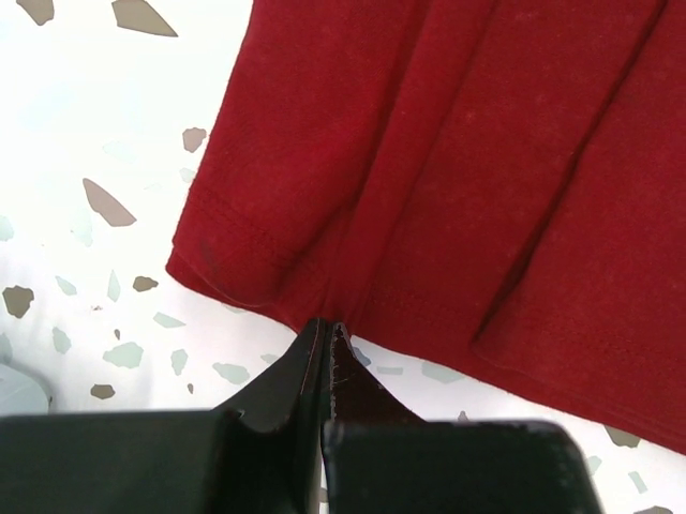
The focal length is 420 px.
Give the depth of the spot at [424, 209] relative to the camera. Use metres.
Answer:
0.147 metres.
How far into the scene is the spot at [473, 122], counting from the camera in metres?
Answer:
0.138 metres.
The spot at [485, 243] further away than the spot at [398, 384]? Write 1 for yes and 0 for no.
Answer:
0
